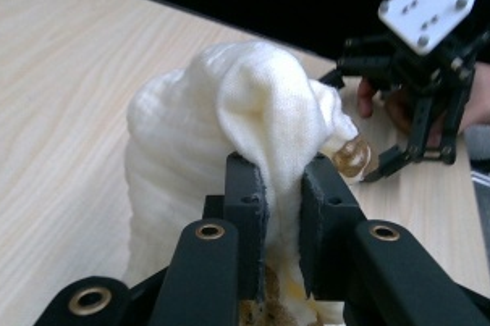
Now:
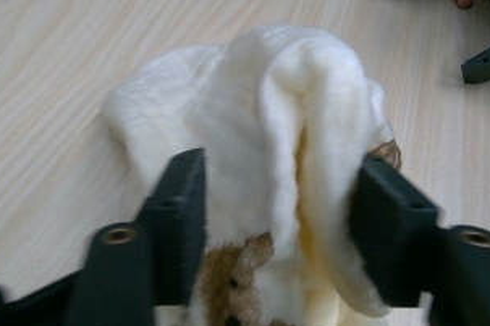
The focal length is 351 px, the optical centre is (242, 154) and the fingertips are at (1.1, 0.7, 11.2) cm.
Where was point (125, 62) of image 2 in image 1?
[102, 168]
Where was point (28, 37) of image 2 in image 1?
[23, 154]
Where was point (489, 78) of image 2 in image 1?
[375, 179]
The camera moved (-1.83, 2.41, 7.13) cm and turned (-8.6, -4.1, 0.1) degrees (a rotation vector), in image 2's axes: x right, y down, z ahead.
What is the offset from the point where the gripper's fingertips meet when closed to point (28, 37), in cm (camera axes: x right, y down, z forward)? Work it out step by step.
Match in image 1: (23, 154)
Lens distortion: small
With the camera's turn undone = (23, 154) rotated by (8.6, 4.1, -0.1) degrees = (54, 102)
Disparity in y = 102 - 37 = 65 px
Pixels from centre = 102 - 154 = -52 px
Depth = (focal length * move down - pixels from centre * move ahead) / disparity = (351 * 2.41 - (-52) * 7.13) / 65 = (845.91 - (-370.76)) / 65 = 1216.67 / 65 = 18.7 cm
Right of the camera = (x - centre x) * depth / focal length = (28 - 242) * 18.7 / 351 = -11.4 cm
Down from the camera = (y - centre y) * depth / focal length = (37 - 154) * 18.7 / 351 = -6.2 cm
From the fingertips = (right, down, depth) - fingertips = (-11.4, -6.2, 18.7) - (1.1, 0.7, 11.2) = (-12.5, -6.9, 7.5) cm
Between the fingers? no
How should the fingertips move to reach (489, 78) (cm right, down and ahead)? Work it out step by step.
Match in image 1: (375, 179)
Lens distortion: small
With the camera's turn undone = (375, 179) rotated by (8.6, 4.1, -0.1) degrees = (405, 126)
Disparity in x = 405 - 489 = -84 px
Pixels from centre = 405 - 242 = 163 px
Depth = (focal length * move right - pixels from centre * move ahead) / disparity = (351 * (-1.83) - 163 * 7.13) / (-84) = (-642.33 - 1162.19) / (-84) = -1804.52 / (-84) = 21.5 cm
Right of the camera ~ 15.3 cm
Down from the camera ~ -4.7 cm
From the fingertips = (right, down, depth) - fingertips = (15.3, -4.7, 21.5) - (1.1, 0.7, 11.2) = (14.2, -5.4, 10.3) cm
Between the fingers? no
